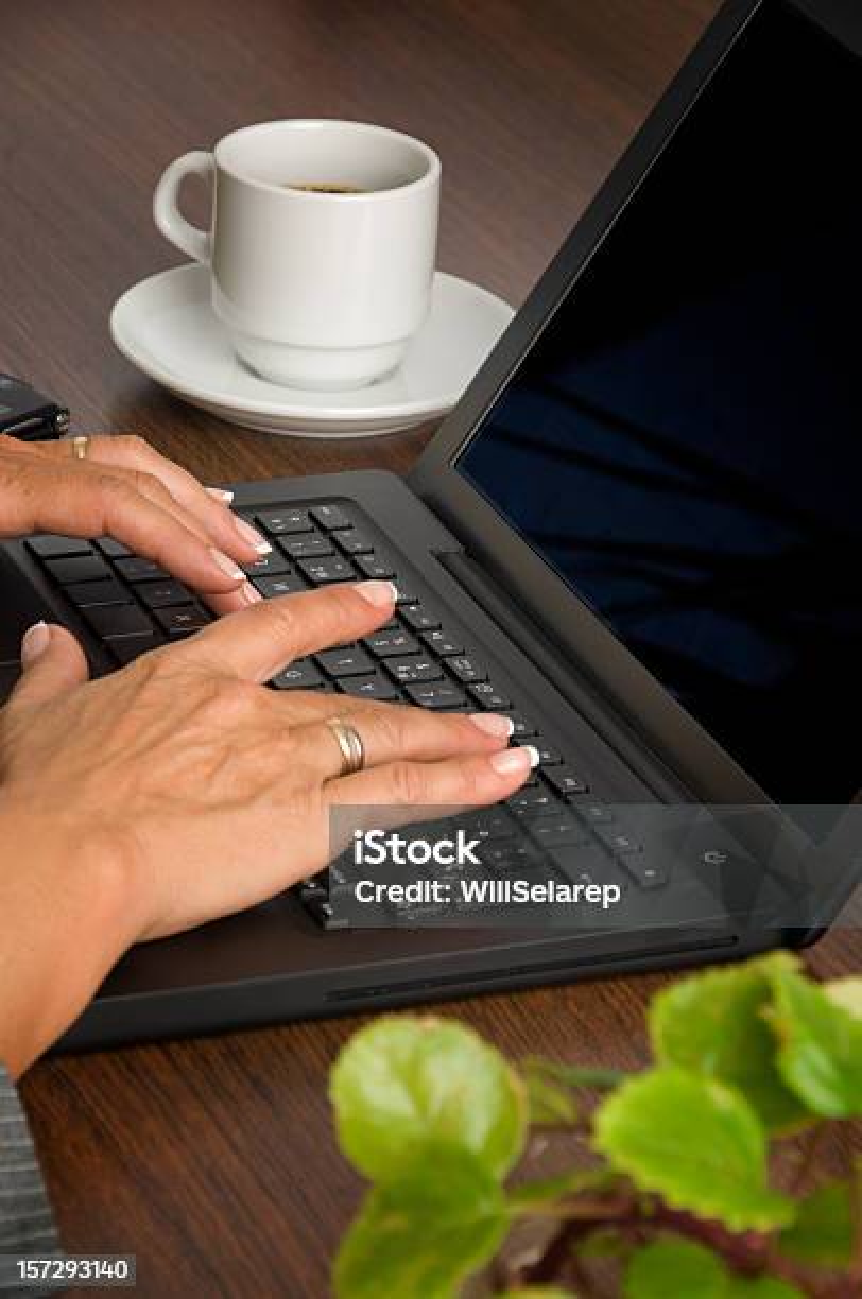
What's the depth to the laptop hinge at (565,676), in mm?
1098 millimeters
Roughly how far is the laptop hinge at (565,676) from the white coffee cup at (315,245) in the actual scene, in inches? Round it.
10 inches
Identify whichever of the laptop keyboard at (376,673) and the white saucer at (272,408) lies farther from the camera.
the white saucer
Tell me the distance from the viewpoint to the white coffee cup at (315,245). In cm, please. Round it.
126 centimeters
